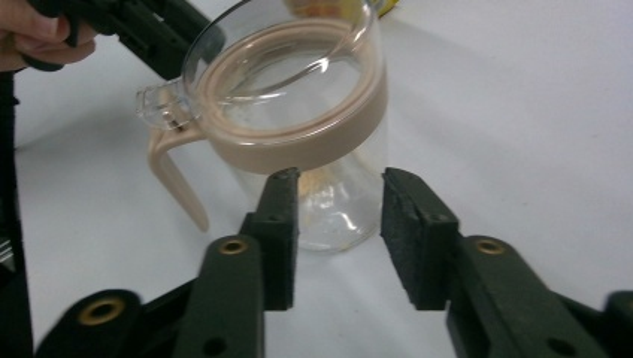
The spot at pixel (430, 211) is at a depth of 77 millimeters.
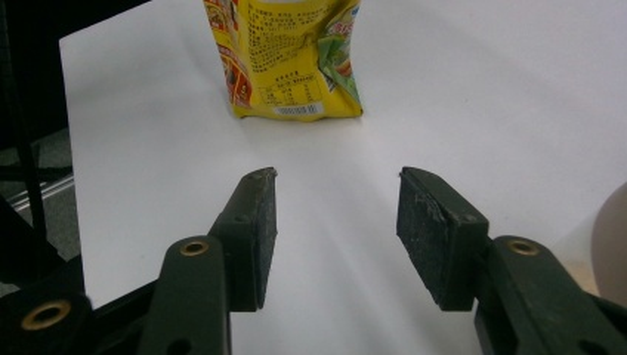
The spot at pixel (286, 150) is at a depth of 221 millimeters.
